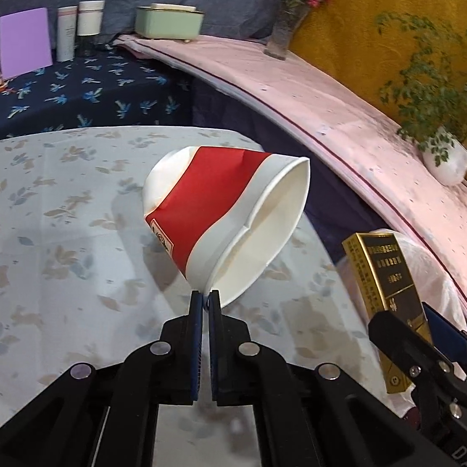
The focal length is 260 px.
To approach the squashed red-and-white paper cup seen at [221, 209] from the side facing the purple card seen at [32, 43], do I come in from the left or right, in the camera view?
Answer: Left.
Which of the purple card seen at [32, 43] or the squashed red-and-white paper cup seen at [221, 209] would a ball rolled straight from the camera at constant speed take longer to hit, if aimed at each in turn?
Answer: The purple card.
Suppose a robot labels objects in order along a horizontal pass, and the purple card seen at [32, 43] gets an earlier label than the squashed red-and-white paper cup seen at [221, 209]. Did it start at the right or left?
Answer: Left.
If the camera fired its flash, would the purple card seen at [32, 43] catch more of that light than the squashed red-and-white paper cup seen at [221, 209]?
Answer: No.
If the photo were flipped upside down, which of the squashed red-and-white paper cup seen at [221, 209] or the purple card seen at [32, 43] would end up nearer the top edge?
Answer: The squashed red-and-white paper cup.
